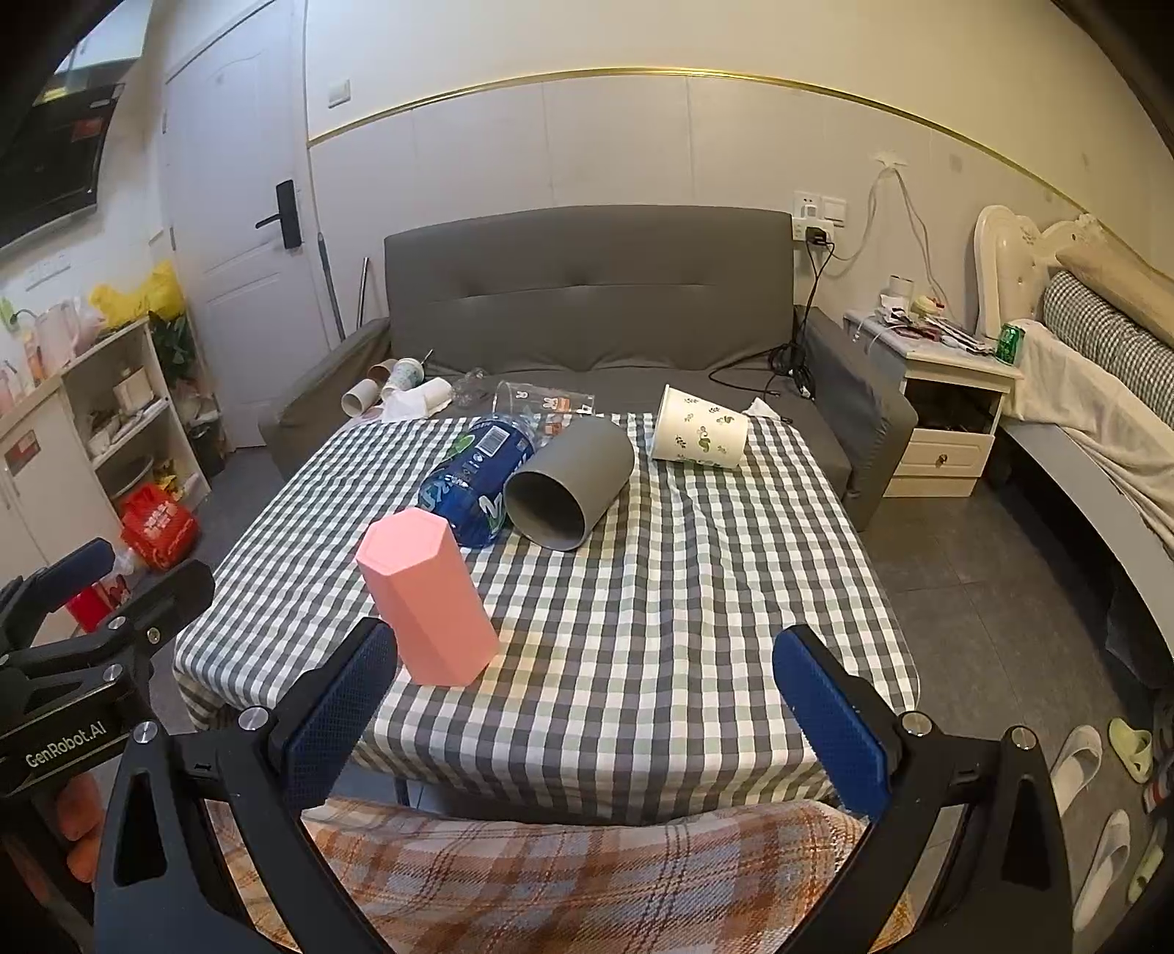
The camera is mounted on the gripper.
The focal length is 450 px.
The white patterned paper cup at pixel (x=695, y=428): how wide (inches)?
around 2.2 in
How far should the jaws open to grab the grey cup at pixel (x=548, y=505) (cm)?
around 6.6 cm
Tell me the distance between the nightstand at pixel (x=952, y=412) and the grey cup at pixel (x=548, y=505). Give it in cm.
around 147.1 cm
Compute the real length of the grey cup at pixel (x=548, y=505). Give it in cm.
around 11.4 cm
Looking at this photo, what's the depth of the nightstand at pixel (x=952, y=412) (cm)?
around 112.0 cm
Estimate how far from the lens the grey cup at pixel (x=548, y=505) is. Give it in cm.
around 37.1 cm
